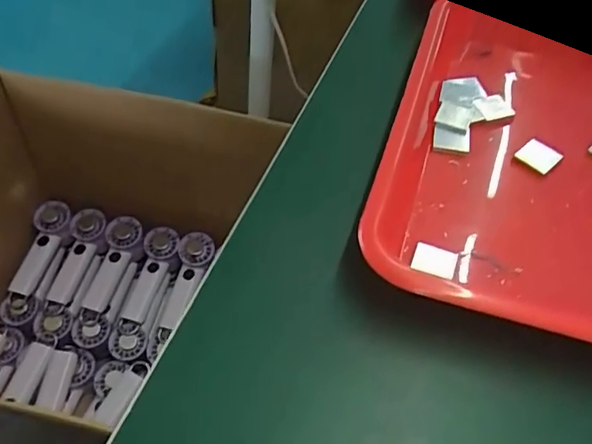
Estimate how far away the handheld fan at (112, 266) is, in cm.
88.8
